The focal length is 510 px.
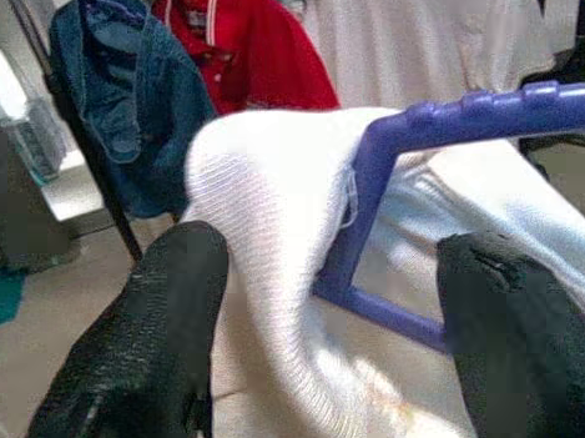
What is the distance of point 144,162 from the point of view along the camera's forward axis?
77.0 cm

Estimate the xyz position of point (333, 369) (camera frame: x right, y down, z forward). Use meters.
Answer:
(0.008, 0.031, 0.103)

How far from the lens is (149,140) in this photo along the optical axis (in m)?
0.742

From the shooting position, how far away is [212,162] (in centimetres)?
10.6

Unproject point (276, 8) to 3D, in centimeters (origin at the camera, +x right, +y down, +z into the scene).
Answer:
(-2.2, -28.3, 67.5)

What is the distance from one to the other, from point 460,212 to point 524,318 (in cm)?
5.7

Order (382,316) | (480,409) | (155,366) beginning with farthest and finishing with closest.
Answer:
(382,316), (480,409), (155,366)

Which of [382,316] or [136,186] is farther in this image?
[136,186]

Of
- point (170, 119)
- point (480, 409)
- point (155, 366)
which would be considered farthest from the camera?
point (170, 119)

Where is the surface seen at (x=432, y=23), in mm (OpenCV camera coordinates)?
(217, -304, 779)

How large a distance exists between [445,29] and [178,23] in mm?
407

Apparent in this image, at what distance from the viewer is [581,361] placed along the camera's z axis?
0.201 ft

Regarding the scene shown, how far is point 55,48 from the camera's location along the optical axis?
73.3cm

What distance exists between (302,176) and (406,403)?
2.21 inches

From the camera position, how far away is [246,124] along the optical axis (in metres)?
0.112

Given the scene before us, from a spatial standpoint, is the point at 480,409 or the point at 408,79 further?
the point at 408,79

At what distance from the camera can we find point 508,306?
0.072 m

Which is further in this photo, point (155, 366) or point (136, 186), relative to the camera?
point (136, 186)

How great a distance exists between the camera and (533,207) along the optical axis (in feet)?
0.423

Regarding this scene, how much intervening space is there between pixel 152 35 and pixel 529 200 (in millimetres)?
633

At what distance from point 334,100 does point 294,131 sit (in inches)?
24.43

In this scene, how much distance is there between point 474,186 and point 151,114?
2.146 feet

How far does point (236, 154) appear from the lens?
105 millimetres
